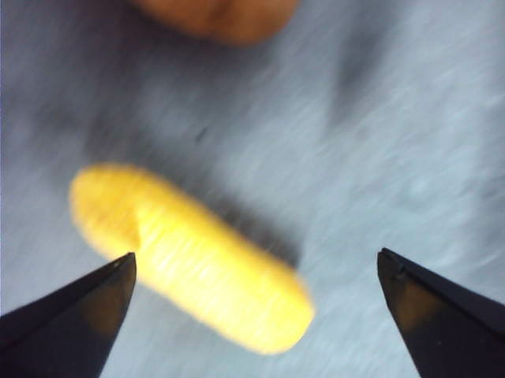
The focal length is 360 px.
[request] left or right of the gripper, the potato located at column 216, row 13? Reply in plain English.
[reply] Left, I think.
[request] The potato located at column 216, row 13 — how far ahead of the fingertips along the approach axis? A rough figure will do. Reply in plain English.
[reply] About 24 millimeters, forward only.
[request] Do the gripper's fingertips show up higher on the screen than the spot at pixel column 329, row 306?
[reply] Yes.
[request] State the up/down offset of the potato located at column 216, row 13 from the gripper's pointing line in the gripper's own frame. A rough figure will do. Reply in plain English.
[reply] The potato located at column 216, row 13 is 85 millimeters up.
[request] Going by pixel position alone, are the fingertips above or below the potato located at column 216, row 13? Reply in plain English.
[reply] The fingertips appear below the potato located at column 216, row 13 in the shot.
